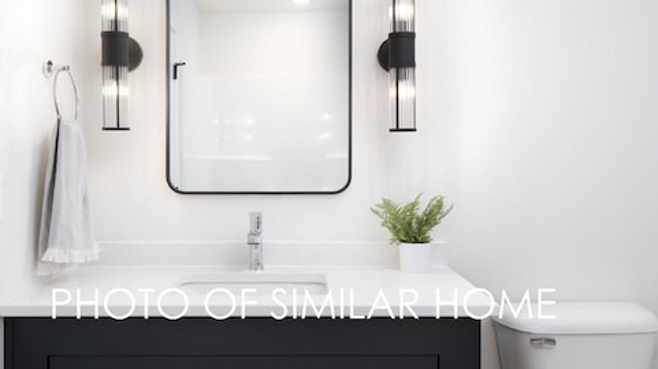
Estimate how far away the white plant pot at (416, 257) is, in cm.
193.2
